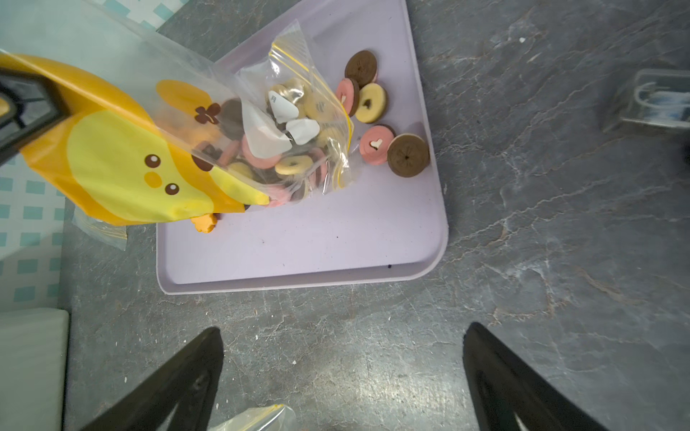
Q: To push the ziploc bag at <128, 157> off the farther of the photo's left and right edges, which side of it do I poke, left or right?
A: left
Q: Suppose the photo fades out column by column, beginning on the left. Is the ziploc bag at <128, 157> gone before the middle of the picture?
A: yes
